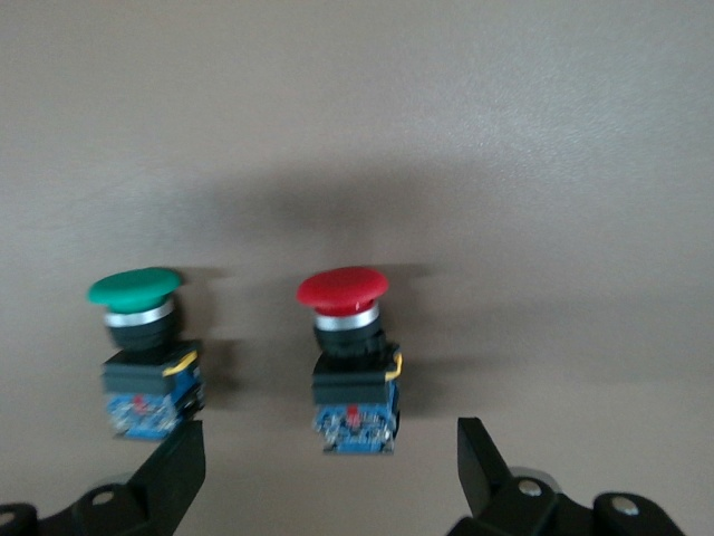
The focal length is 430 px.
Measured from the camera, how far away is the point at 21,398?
0.255m

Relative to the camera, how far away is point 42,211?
0.727ft

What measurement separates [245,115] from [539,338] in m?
0.167

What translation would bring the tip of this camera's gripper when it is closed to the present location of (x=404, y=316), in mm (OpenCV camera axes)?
(32, -38, 42)

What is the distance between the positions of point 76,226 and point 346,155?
0.479 feet

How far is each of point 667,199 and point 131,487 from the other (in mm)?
214

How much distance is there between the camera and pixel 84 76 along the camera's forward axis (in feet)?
0.658

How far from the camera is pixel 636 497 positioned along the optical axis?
0.319 feet

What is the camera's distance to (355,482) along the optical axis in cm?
23.2

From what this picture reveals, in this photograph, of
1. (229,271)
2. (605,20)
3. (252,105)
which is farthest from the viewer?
(229,271)

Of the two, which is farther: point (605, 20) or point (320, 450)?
point (320, 450)

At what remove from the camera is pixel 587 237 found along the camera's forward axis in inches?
7.20

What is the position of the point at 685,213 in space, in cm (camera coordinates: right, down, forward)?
(13.3, -2.3, 17.5)

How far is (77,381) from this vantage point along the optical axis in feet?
0.804

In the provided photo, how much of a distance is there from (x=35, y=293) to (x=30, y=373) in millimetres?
51

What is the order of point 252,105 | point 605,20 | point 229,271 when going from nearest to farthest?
point 605,20, point 252,105, point 229,271

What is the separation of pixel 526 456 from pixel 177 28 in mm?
257

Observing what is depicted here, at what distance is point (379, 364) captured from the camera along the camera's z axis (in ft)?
0.613

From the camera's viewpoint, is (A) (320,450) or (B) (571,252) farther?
(A) (320,450)

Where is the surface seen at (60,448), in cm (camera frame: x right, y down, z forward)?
(-18.2, 10.9, 26.0)

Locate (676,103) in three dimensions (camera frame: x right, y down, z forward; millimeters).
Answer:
(123, -65, 166)

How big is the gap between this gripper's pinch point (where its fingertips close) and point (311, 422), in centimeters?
6.8

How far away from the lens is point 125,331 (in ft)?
0.647

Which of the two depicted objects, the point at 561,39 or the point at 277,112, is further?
the point at 277,112

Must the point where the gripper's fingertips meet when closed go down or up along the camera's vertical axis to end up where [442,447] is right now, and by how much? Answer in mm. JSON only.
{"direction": "down", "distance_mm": 30}

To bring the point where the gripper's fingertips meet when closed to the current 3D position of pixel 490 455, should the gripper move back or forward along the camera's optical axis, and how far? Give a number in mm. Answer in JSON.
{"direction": "back", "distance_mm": 42}

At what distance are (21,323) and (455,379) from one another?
0.241 metres
